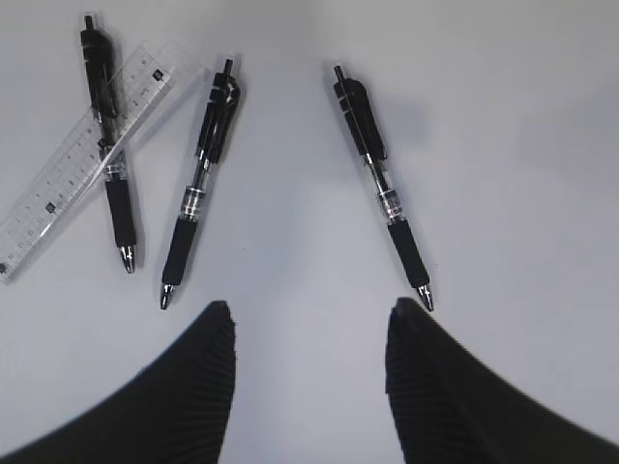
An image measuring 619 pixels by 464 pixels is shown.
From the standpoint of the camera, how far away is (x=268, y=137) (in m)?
0.274

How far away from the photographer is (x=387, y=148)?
0.271 metres

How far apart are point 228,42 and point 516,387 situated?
25.9cm

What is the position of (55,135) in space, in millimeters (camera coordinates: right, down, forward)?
(-149, -46, 280)

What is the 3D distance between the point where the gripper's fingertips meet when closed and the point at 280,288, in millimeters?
160

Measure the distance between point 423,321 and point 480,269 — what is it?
0.608ft

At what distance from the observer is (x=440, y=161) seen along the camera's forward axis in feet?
0.887

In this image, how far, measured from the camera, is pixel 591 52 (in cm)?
26.2

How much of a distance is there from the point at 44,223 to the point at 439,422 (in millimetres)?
268

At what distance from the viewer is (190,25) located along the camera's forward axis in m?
0.272

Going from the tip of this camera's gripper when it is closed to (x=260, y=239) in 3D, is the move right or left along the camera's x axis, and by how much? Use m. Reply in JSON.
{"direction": "left", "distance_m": 0.029}

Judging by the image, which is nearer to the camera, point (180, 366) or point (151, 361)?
point (180, 366)

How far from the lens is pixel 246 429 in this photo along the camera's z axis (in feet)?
0.938

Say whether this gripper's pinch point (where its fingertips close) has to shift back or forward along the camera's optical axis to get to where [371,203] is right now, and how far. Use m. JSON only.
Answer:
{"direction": "forward", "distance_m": 0.153}

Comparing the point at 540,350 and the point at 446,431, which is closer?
the point at 446,431

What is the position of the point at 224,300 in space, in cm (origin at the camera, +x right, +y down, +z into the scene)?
(-5.2, 5.2, 28.5)

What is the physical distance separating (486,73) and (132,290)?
0.786 feet

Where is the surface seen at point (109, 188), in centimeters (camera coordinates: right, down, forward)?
(-11.4, -1.5, 27.1)

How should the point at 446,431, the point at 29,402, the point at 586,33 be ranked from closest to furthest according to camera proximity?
the point at 446,431
the point at 586,33
the point at 29,402

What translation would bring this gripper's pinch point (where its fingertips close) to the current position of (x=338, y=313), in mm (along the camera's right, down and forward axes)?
(17, 33, 158)

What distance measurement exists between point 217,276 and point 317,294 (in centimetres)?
6.0

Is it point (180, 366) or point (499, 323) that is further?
point (499, 323)

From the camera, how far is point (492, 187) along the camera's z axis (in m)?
0.270

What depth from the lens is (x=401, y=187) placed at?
0.893 ft

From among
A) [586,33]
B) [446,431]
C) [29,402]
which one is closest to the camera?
[446,431]

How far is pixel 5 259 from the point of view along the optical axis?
28.5 centimetres

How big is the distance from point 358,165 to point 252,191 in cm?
6.3
